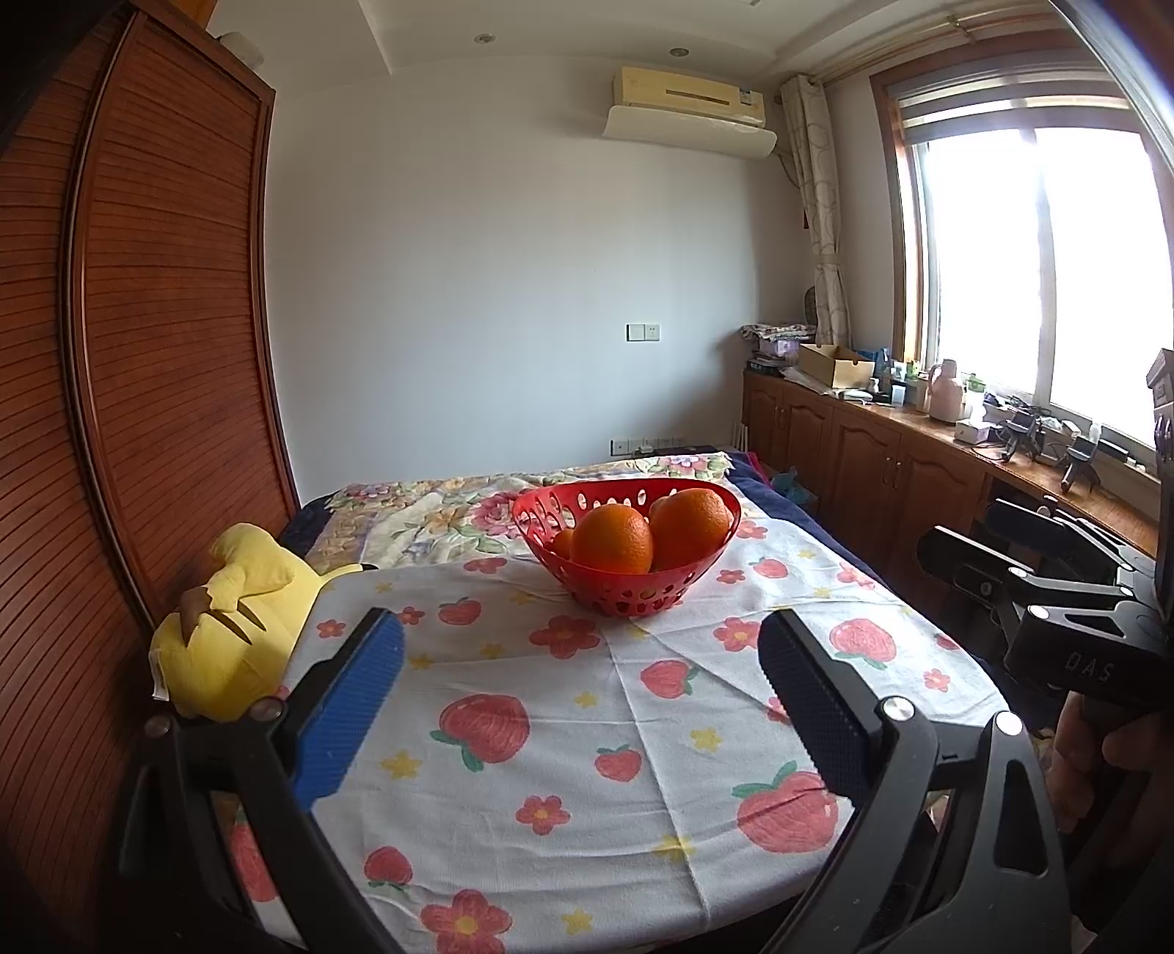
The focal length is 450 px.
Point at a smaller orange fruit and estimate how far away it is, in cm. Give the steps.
Location: (613, 538)
Endpoints: (574, 533), (652, 542)
Span in the image = sqrt((652 - 574)^2 + (542 - 533)^2) = 79 px
True span: about 7.3 cm
Depth = focal length * true span / span in the image = 450 * 7.3 / 79 = 41.6 cm
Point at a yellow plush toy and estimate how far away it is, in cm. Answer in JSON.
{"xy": [221, 654], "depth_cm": 42.7}
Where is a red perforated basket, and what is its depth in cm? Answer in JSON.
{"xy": [544, 511], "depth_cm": 53.1}
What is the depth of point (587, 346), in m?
2.14
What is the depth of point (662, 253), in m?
2.01
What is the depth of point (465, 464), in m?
2.26
